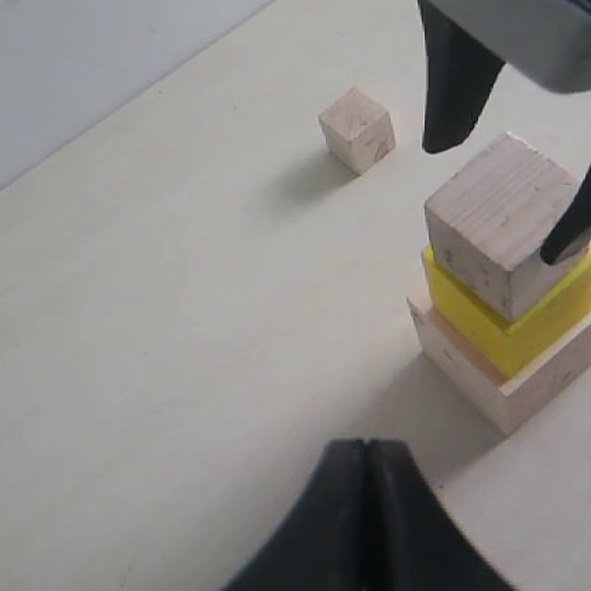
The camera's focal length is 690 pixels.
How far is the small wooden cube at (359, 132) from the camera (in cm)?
51.8
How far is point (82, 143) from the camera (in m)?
0.620
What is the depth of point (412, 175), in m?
0.533
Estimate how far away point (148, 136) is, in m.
0.609
